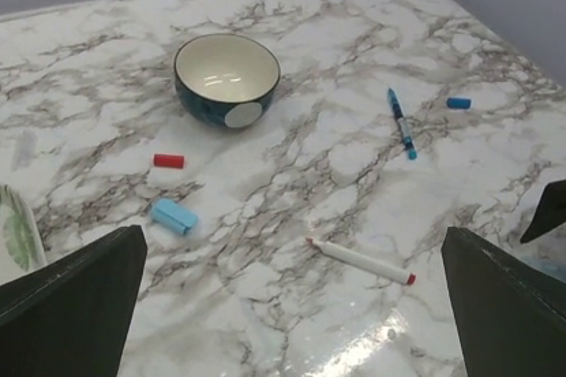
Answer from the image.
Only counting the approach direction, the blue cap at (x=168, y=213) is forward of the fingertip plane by 8.2 inches.
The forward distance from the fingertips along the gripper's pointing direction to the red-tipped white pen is 7.6 inches.
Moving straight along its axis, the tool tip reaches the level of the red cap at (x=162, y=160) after 11.0 inches.
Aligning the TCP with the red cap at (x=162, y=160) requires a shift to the left.
